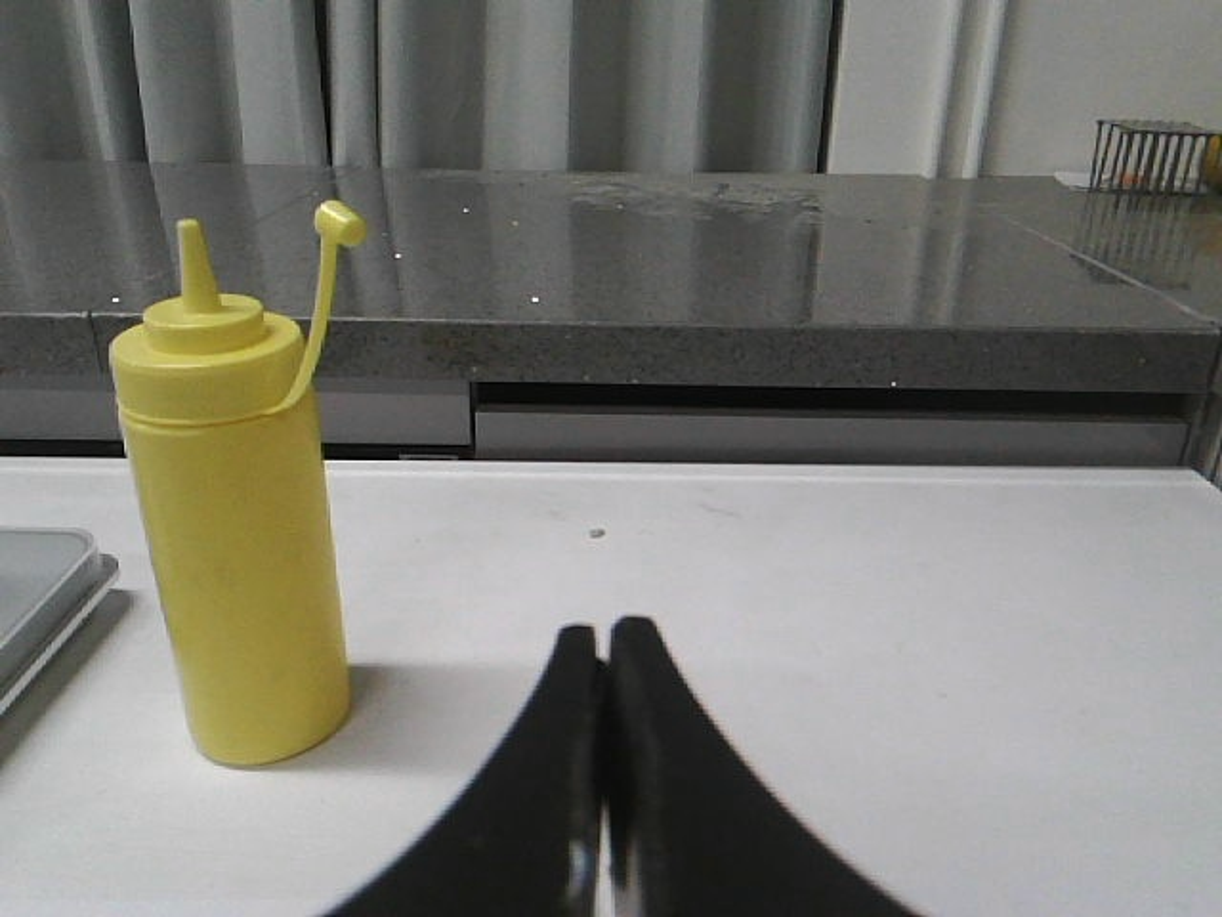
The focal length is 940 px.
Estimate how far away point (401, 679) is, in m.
0.413
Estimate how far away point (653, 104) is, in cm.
117.2
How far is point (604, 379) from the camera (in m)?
0.585
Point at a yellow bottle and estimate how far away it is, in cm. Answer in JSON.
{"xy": [218, 415], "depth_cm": 30.3}
